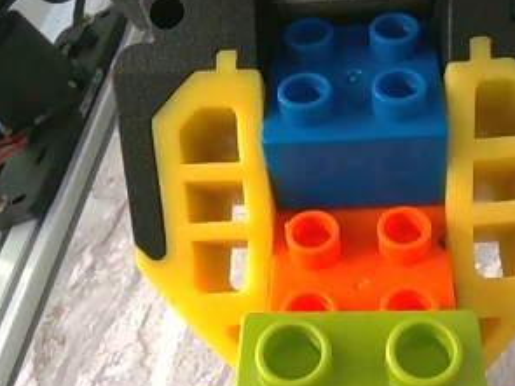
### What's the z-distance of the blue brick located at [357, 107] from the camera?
11.8 cm

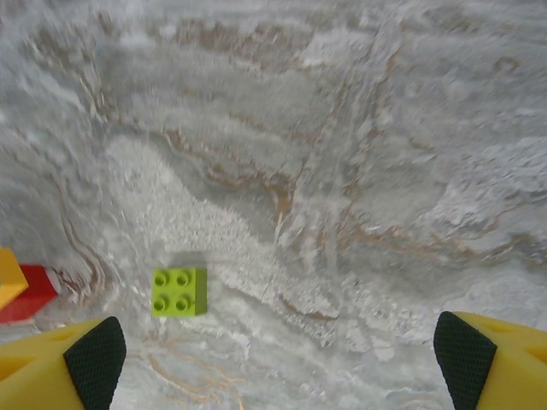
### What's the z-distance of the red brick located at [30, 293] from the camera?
24.1 cm

